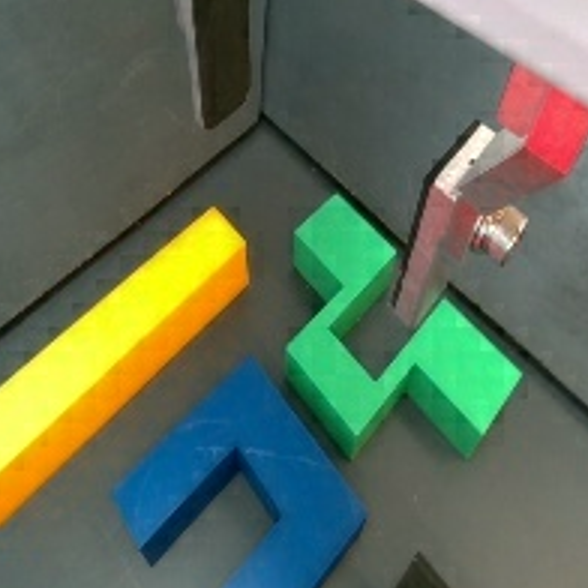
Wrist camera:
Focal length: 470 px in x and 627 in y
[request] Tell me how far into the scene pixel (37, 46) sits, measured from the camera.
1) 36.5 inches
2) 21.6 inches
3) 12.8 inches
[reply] 3
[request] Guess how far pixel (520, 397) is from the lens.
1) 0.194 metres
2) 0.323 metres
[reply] 2
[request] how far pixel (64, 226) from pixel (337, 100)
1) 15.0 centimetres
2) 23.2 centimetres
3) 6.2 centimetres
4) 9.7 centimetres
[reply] 2
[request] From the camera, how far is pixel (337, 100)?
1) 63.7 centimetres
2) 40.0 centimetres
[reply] 2
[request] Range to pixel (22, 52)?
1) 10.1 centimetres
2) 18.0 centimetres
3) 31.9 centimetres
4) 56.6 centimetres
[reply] 3
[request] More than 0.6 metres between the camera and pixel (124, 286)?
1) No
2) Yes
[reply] 1
